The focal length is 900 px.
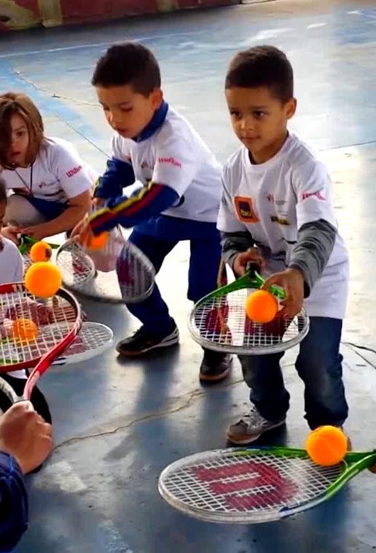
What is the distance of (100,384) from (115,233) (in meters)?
0.57

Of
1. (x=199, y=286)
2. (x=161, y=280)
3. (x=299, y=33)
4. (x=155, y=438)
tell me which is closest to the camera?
(x=155, y=438)

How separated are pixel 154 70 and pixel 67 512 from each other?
1573 millimetres

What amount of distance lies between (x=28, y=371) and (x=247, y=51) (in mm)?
1234

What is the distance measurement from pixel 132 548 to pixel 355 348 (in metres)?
1.32

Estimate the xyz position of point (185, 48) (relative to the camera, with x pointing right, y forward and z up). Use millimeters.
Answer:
(-30, 9426, 2390)

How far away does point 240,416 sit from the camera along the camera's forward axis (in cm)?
312

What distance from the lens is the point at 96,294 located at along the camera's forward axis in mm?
3346

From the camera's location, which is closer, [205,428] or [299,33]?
[205,428]

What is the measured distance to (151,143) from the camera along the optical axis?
3350 mm

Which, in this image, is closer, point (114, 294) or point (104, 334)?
point (104, 334)

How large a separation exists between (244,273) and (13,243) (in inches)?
36.8

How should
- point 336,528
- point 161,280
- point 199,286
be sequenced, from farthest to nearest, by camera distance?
point 161,280, point 199,286, point 336,528

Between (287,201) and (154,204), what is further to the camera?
(154,204)

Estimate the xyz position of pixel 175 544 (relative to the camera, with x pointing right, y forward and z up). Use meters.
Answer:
(-0.03, 2.51, -0.74)

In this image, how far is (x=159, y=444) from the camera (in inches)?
118

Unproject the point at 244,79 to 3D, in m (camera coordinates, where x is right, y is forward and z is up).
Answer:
(0.16, 2.59, 0.56)

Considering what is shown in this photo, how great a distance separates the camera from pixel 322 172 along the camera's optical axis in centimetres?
258

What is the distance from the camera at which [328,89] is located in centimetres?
736

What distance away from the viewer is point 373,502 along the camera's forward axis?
2.62 m

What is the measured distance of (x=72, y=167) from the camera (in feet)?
13.2

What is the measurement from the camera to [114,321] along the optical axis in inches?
157

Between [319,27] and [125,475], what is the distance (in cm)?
790
